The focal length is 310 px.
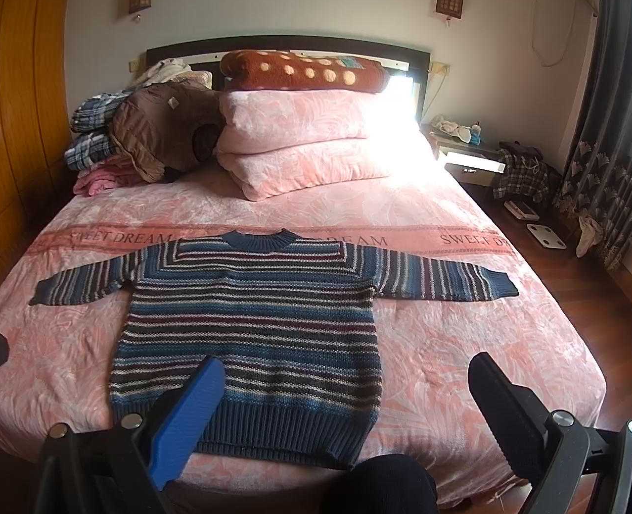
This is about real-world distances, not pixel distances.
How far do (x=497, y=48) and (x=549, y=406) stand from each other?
95.43 inches

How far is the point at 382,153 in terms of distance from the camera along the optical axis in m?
1.10

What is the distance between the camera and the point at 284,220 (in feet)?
2.81

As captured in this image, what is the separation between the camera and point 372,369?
470 mm

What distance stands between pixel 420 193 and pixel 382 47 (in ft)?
4.16

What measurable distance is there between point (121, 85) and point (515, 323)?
2.60m

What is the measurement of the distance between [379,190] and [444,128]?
1.30 metres

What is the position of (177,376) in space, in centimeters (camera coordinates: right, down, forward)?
(-23.5, 19.4, 44.2)

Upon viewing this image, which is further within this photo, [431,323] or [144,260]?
[144,260]

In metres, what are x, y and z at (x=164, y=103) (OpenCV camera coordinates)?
(-0.584, -0.577, 0.939)

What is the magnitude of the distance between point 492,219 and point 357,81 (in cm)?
155.6

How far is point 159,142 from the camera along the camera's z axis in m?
0.95

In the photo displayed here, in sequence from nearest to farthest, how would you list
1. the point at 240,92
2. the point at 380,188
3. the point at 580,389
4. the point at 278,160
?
the point at 580,389 → the point at 240,92 → the point at 278,160 → the point at 380,188

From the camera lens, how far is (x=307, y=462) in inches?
13.71

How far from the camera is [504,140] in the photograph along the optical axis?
2081 millimetres

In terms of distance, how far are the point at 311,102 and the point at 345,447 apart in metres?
0.89

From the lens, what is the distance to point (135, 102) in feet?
2.86

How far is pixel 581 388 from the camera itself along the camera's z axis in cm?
41.7

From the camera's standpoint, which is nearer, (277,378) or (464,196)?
(277,378)

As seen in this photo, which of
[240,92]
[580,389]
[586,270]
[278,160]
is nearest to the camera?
[580,389]

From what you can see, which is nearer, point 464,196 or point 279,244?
point 279,244

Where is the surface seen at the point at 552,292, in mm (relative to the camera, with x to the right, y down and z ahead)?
(1352, 194, 1352)

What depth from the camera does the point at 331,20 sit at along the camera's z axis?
1.54 meters
